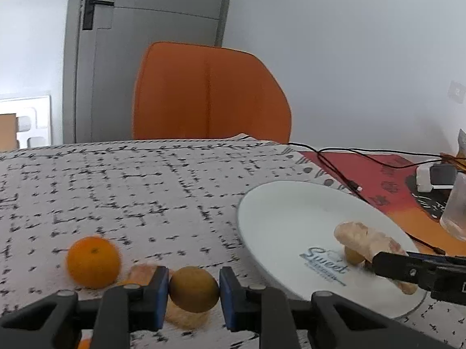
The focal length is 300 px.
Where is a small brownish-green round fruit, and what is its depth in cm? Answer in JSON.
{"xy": [193, 287], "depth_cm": 13.4}
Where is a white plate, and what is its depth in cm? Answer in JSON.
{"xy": [285, 221], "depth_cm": 31.7}
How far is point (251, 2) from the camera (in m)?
1.305
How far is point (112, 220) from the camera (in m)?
0.292
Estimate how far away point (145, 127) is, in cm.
64.7
